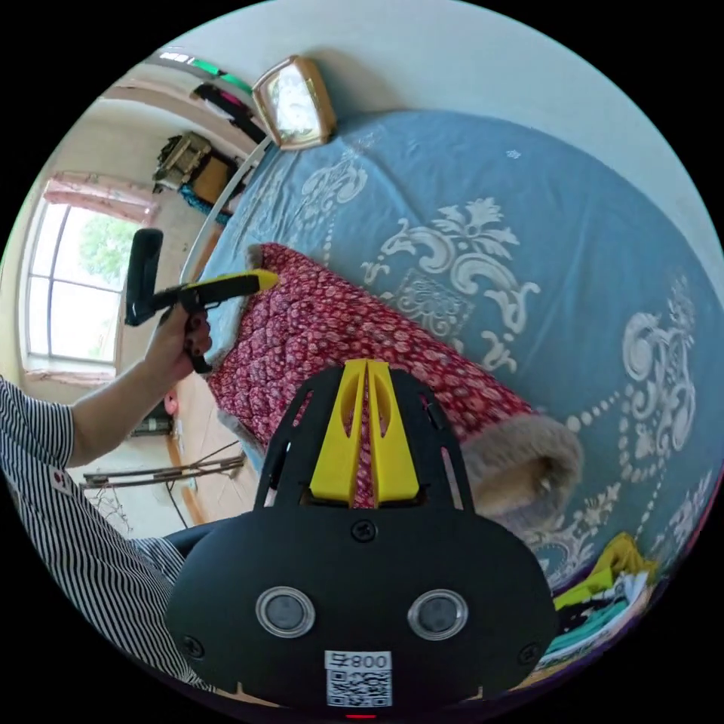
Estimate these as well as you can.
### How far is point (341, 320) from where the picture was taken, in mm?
Approx. 262 millimetres

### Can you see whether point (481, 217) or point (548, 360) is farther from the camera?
Point (481, 217)

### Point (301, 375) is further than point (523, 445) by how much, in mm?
Approx. 154 millimetres

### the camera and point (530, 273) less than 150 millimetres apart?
No

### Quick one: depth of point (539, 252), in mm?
Approx. 189 millimetres

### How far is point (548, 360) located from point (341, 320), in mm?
Approx. 256 millimetres

